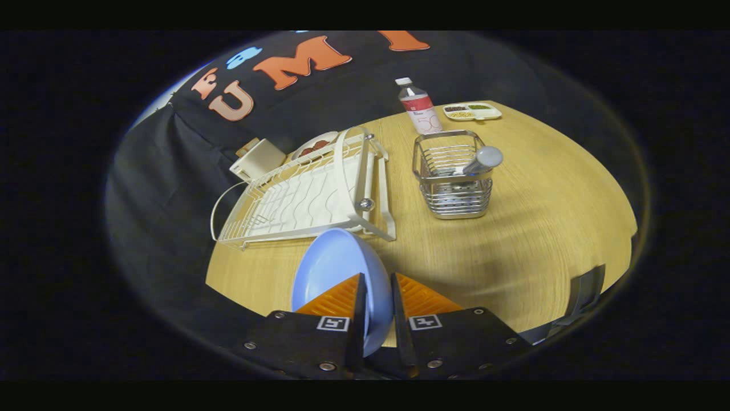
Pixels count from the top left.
<question>What depth would a depth sensor at the camera report for the red label @ (420, 105)?
A. 56.6 centimetres
B. 30.5 centimetres</question>
<answer>B. 30.5 centimetres</answer>
<question>Depth comparison between the surface at (314, 168) and the cream box @ (258, 160): which is farther?
A. the surface at (314, 168)
B. the cream box @ (258, 160)</question>
<answer>B. the cream box @ (258, 160)</answer>
<question>Guess how far the surface at (263, 289) is from the lens.
A. 31.7 centimetres
B. 10.0 centimetres
C. 17.8 centimetres</question>
<answer>A. 31.7 centimetres</answer>
<question>Let me check the distance from the surface at (492, 295) to the surface at (510, 187).
A. 35.2 centimetres
B. 18.0 centimetres</question>
<answer>B. 18.0 centimetres</answer>
